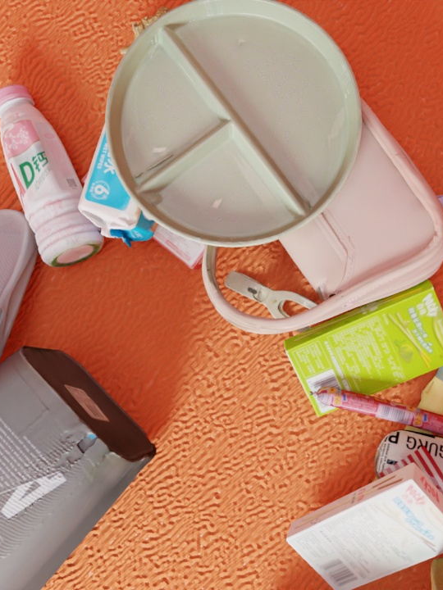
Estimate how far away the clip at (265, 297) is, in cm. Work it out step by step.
Opposite edges: (225, 278), (310, 309)
Actual size ≈ 9.4 cm
Apparent size = √((310 - 225)² + (309 - 278)²) = 90 px
Focal length ≈ 750 px
Distance = focal length × actual size / apparent size = 750 × 9.4 / 90 = 78.3 cm
